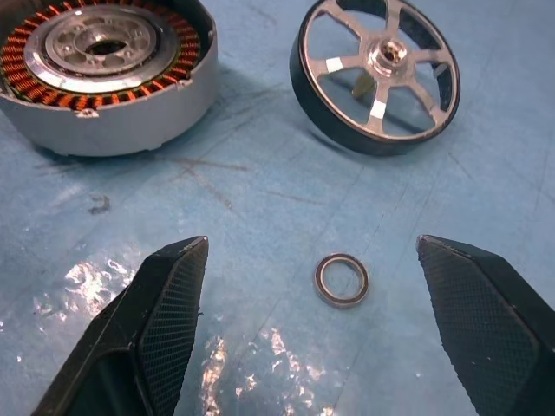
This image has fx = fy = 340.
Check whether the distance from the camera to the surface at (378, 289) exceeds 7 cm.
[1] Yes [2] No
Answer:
1
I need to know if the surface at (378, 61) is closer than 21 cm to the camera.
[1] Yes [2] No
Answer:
1
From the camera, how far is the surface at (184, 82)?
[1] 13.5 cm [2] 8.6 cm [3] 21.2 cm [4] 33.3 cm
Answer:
1
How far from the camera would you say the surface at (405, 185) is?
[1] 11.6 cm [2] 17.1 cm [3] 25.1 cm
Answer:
2
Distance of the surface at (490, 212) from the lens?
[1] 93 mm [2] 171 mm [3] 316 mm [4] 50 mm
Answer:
2
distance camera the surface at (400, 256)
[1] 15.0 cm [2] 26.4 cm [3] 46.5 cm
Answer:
1
